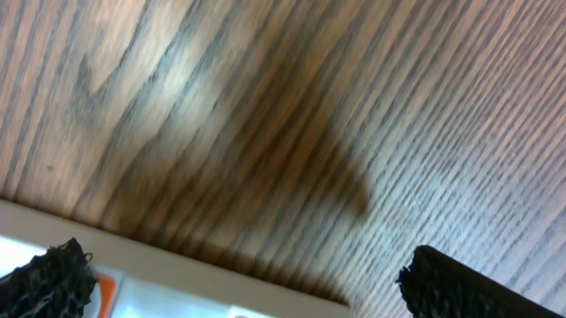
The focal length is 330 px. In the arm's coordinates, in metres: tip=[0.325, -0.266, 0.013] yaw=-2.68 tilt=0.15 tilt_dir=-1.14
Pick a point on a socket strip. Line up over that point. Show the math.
Socket strip: pixel (165, 279)
Spot straight below the gripper: (252, 224)
Gap right in the image ~ -0.027 m
Gap up in the image ~ -0.010 m
Image right, in the arm's axes = (cos(yaw), sin(yaw)) = (cos(-2.68), sin(-2.68)) = (-0.895, -0.445)
Image up, in the arm's axes = (-sin(yaw), cos(yaw)) = (0.445, -0.895)
Move = gap right * image right + gap up * image up = -0.027 * (-0.895, -0.445) + (-0.010) * (0.445, -0.895) = (0.020, 0.021) m
Goal = tip + move = (0.325, -0.266) + (0.020, 0.021) = (0.345, -0.245) m
Distance to move = sqrt(0.020**2 + 0.021**2) = 0.029 m
Lined up already (within 0.02 m)? 0.029 >= 0.02, so no
